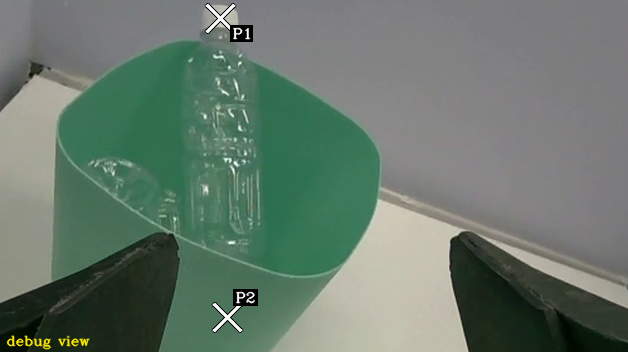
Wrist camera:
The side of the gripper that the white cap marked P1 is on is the left.
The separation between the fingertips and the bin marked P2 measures 183 mm.
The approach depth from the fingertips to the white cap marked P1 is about 277 mm.
